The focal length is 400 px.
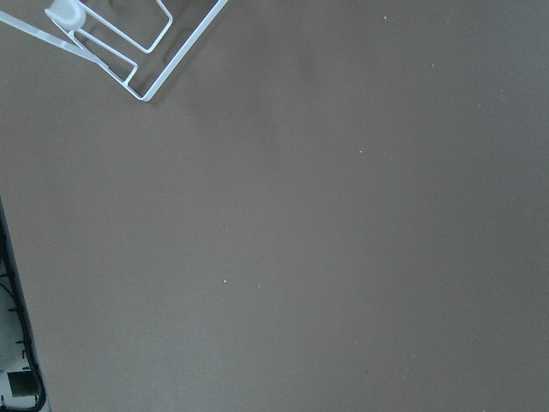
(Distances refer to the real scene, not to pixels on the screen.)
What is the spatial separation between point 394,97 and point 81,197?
353 millimetres

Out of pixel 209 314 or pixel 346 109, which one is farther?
pixel 209 314

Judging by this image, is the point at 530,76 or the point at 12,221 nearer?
the point at 530,76

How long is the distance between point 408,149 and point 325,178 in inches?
3.47

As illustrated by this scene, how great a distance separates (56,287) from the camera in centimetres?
46.3

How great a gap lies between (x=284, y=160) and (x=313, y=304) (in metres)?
0.16

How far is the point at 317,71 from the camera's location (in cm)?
40.3

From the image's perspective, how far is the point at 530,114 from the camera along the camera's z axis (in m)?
0.39

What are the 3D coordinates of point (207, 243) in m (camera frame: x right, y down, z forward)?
(-0.074, 0.038, 0.438)

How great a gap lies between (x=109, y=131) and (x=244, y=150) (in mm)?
150

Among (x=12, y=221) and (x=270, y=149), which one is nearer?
(x=270, y=149)

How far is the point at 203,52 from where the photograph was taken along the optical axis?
0.41 metres

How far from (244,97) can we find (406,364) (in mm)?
333

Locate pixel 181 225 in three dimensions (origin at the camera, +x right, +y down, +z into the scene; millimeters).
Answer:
(-103, 19, 438)

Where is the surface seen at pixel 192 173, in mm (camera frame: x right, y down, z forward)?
(-89, -37, 430)

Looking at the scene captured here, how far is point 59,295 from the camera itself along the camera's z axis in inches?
18.28

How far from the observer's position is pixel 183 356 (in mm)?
458

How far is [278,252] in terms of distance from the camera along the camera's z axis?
0.43 m

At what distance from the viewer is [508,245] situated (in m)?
0.41

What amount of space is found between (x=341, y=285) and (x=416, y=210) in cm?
11.0

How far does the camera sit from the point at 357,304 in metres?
0.43
